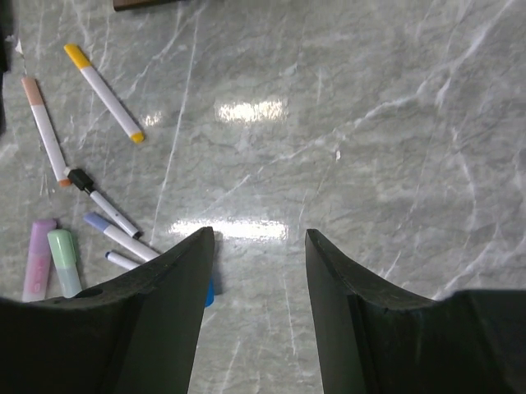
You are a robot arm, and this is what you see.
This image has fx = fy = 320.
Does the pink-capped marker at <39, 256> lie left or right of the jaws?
I'm going with left.
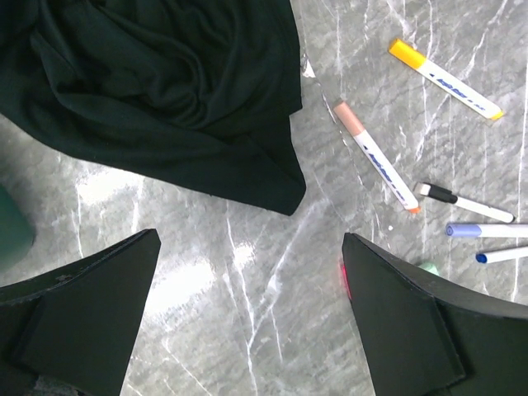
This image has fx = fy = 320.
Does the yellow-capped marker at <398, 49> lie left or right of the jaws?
I'm going with right.
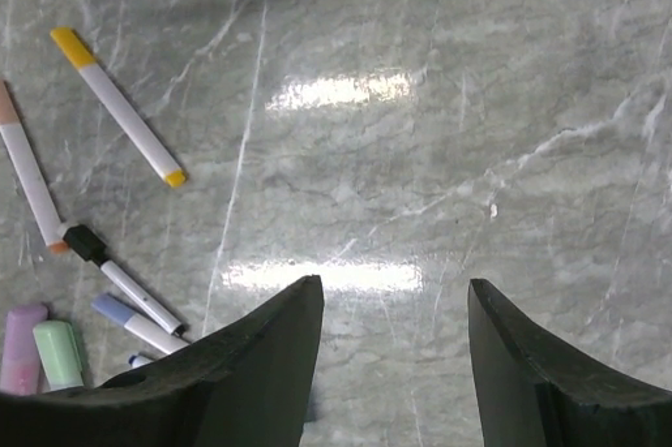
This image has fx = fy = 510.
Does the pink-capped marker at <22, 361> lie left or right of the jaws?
I'm going with left.
